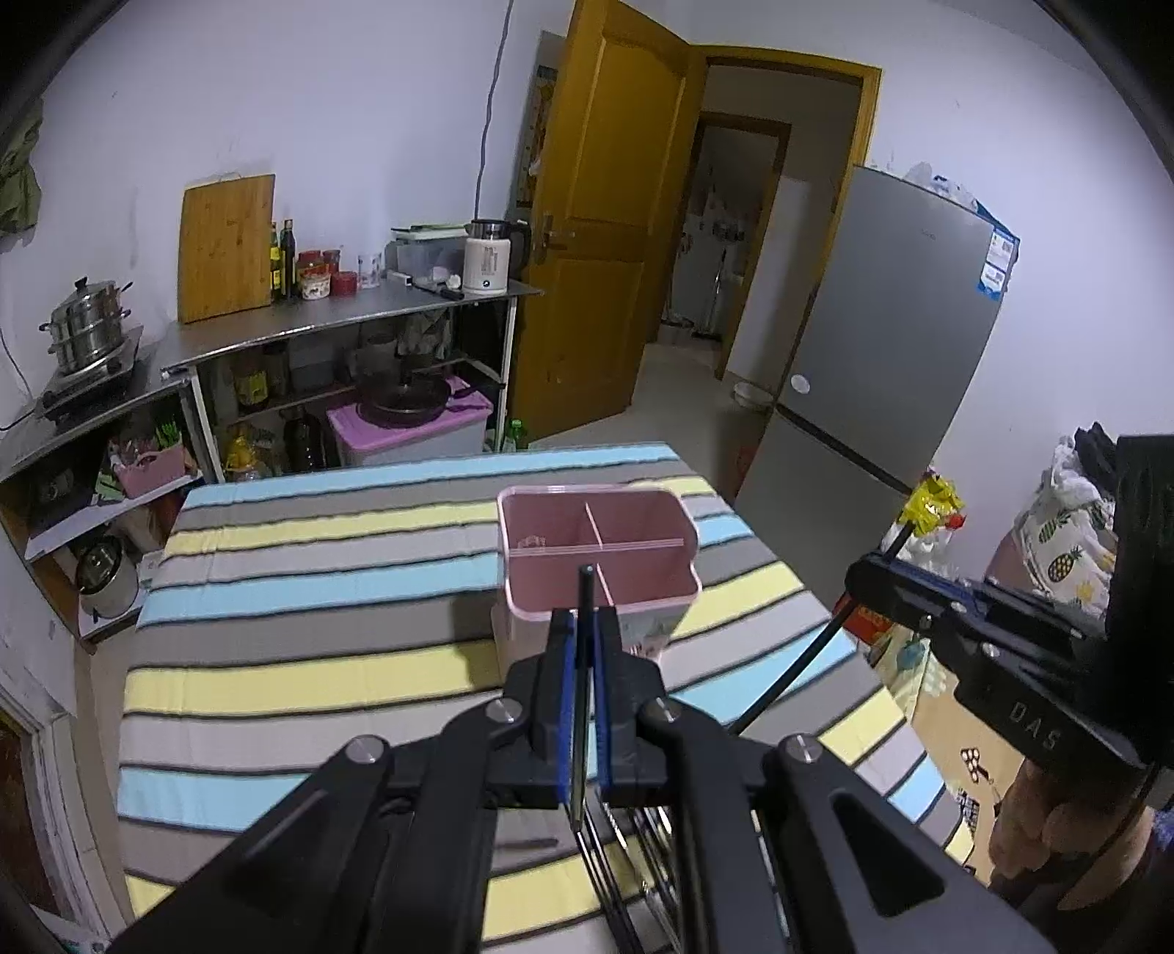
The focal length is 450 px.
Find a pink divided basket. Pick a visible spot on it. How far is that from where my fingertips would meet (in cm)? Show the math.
Where the fingertips would meet: pixel (580, 621), depth ≈ 13.1 cm
Pink divided basket: pixel (629, 561), depth ≈ 34.8 cm
Forward = object depth - fingertip depth = 34.8 - 13.1 = 21.7 cm
Right of the fingertips ≈ 3.8 cm
Down from the fingertips ≈ 1.0 cm
Total distance = √(forward² + right² + down²) = √(21.7² + 3.8² + 1.0²) = 22.1 cm
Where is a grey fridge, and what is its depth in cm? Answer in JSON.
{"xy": [915, 279], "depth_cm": 78.9}
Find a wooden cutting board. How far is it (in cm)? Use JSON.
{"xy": [234, 263], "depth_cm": 91.2}
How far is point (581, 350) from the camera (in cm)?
187.4
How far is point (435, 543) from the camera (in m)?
0.468
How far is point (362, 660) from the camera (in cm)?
34.2
